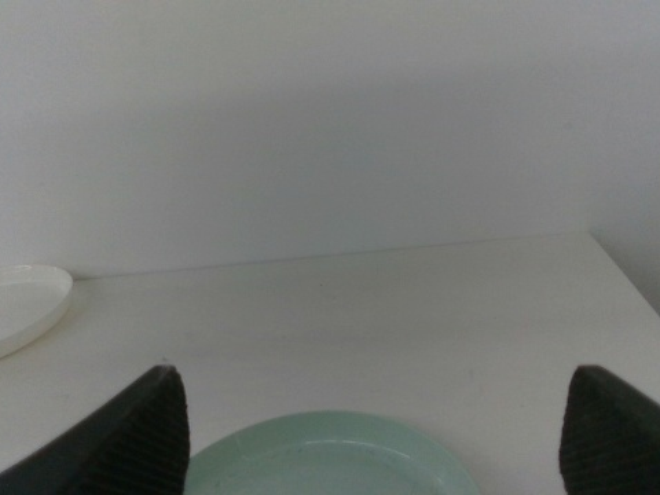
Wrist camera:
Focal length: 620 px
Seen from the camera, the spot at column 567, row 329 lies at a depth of 487 mm.
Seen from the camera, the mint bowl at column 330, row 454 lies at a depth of 381 mm.
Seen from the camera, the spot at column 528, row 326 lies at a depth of 495 mm.
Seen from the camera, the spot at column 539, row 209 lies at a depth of 639 mm.
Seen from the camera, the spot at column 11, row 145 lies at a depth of 627 mm.
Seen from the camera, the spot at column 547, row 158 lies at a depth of 617 mm.
